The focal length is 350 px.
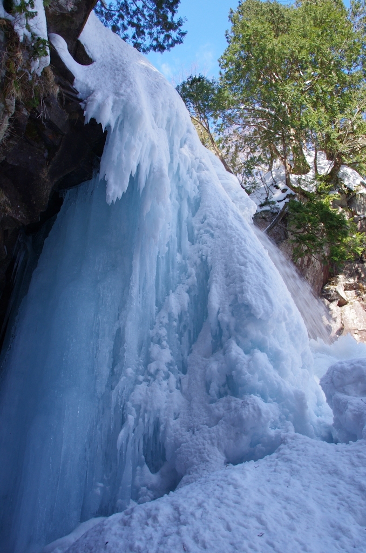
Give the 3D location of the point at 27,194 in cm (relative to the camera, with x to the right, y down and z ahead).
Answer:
(-168, -89, 376)

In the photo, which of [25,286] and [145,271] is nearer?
[145,271]

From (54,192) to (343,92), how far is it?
29.7ft

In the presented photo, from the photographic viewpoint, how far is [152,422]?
9.09 feet

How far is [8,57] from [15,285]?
9.34 ft

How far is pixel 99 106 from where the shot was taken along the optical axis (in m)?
3.50

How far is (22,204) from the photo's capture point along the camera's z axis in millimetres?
3779

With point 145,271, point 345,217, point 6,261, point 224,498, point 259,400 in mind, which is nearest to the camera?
point 224,498

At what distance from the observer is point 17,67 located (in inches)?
115

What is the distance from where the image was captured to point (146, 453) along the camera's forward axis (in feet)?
8.88

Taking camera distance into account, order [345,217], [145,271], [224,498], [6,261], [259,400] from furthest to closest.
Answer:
[345,217]
[6,261]
[145,271]
[259,400]
[224,498]

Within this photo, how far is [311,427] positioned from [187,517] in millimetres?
1201

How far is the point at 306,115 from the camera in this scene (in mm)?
9109

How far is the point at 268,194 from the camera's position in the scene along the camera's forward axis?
10.3m

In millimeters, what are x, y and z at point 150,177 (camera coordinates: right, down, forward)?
(-325, -1002, 3521)

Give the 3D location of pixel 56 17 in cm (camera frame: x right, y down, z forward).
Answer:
(-126, -259, 347)

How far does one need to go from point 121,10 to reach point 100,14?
16.4 inches

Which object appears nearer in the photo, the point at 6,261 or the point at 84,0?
the point at 84,0

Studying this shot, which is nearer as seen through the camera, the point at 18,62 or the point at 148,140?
the point at 18,62

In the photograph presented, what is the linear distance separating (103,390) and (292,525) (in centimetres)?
191

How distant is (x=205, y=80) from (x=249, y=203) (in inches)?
301

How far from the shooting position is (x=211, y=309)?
3.05m

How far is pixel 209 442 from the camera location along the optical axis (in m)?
2.48
